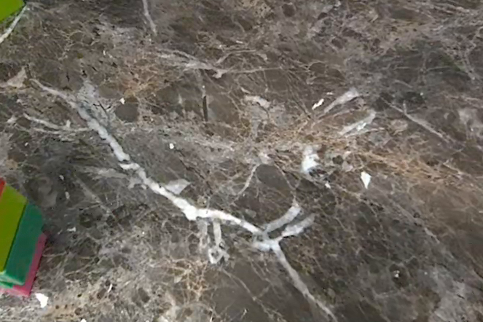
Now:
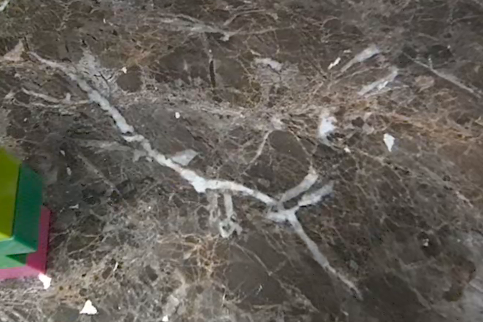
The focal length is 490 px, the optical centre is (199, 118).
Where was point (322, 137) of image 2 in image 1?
[305, 172]
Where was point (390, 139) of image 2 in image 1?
[366, 177]
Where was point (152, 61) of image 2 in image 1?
[149, 93]
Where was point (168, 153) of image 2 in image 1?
[162, 181]
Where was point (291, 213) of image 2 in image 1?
[275, 243]
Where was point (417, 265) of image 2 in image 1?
[388, 295]
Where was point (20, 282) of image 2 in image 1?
[17, 300]
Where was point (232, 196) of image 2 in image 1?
[221, 224]
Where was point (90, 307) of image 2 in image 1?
out of view
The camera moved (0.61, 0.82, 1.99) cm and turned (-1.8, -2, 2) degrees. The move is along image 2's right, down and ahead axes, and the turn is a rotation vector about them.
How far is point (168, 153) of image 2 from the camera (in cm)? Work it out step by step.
In image 1: (162, 181)
Lens distortion: small
Without the rotation = (162, 181) rotated by (1.8, 2, -2) degrees = (181, 166)
Disparity in x = 181 - 168 = 13 px
Pixels from centre = 181 - 199 = -18 px
Depth = (focal length * move right - pixels from centre * move ahead) / disparity = (490 * 0.61 - (-18) * 1.99) / 13 = (298.9 - (-35.82)) / 13 = 334.72 / 13 = 25.7 cm
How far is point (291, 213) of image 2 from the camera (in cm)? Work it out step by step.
In image 1: (275, 243)
Lens distortion: small, but non-square pixels can throw off triangulation
Estimated depth ~ 23.5 cm
